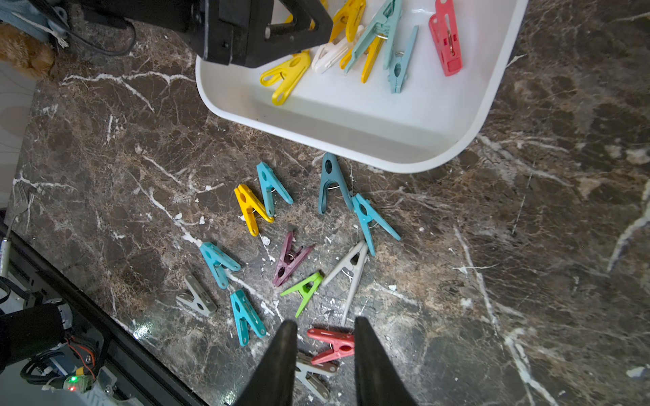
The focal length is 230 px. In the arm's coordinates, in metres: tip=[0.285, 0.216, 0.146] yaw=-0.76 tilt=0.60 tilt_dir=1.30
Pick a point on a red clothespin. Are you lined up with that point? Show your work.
Red clothespin: at (443, 28)
Where the gripper would land if lowered straight down: (366, 266)
Error right in the image ≈ 0.066 m
Error up in the image ≈ 0.190 m
Image right, in the arm's axes = (cos(yaw), sin(yaw)) = (cos(-0.76), sin(-0.76)) = (0.725, -0.689)
Image up, in the arm's axes = (-sin(yaw), cos(yaw)) = (0.689, 0.725)
Move = error right * image right + error up * image up = 0.066 * (0.725, -0.689) + 0.190 * (0.689, 0.725) = (0.179, 0.092) m
New position = tip + move = (0.285, 0.216) + (0.179, 0.092) = (0.464, 0.308) m
Length of the move = sqrt(0.179^2 + 0.092^2) = 0.201 m
Lined up (within 0.02 m)? 0.201 >= 0.02, so no
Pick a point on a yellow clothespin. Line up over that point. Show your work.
Yellow clothespin: at (249, 202)
Where the gripper would land if lowered straight down: (366, 266)
Error right in the image ≈ -0.127 m
Error up in the image ≈ 0.060 m
Image right, in the arm's axes = (cos(yaw), sin(yaw)) = (cos(-0.76), sin(-0.76)) = (0.725, -0.689)
Image up, in the arm's axes = (-sin(yaw), cos(yaw)) = (0.689, 0.725)
Move = error right * image right + error up * image up = -0.127 * (0.725, -0.689) + 0.060 * (0.689, 0.725) = (-0.051, 0.131) m
New position = tip + move = (0.285, 0.216) + (-0.051, 0.131) = (0.234, 0.347) m
Length of the move = sqrt((-0.051)^2 + 0.131^2) = 0.141 m
Lined up before moving (within 0.02 m)? 0.141 >= 0.02, so no
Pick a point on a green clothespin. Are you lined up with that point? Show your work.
Green clothespin: at (315, 279)
Where the gripper would land if lowered straight down: (366, 266)
Error right in the image ≈ -0.051 m
Error up in the image ≈ -0.014 m
Image right, in the arm's axes = (cos(yaw), sin(yaw)) = (cos(-0.76), sin(-0.76)) = (0.725, -0.689)
Image up, in the arm's axes = (-sin(yaw), cos(yaw)) = (0.689, 0.725)
Move = error right * image right + error up * image up = -0.051 * (0.725, -0.689) + (-0.014) * (0.689, 0.725) = (-0.047, 0.025) m
New position = tip + move = (0.285, 0.216) + (-0.047, 0.025) = (0.238, 0.241) m
Length of the move = sqrt((-0.047)^2 + 0.025^2) = 0.053 m
Lined up (within 0.02 m)? 0.053 >= 0.02, so no
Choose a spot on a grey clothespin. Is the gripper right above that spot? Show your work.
Grey clothespin: at (197, 300)
Where the gripper would land if lowered straight down: (366, 266)
Error right in the image ≈ -0.199 m
Error up in the image ≈ -0.050 m
Image right, in the arm's axes = (cos(yaw), sin(yaw)) = (cos(-0.76), sin(-0.76)) = (0.725, -0.689)
Image up, in the arm's axes = (-sin(yaw), cos(yaw)) = (0.689, 0.725)
Move = error right * image right + error up * image up = -0.199 * (0.725, -0.689) + (-0.050) * (0.689, 0.725) = (-0.179, 0.101) m
New position = tip + move = (0.285, 0.216) + (-0.179, 0.101) = (0.106, 0.317) m
Length of the move = sqrt((-0.179)^2 + 0.101^2) = 0.206 m
Lined up (within 0.02 m)? 0.206 >= 0.02, so no
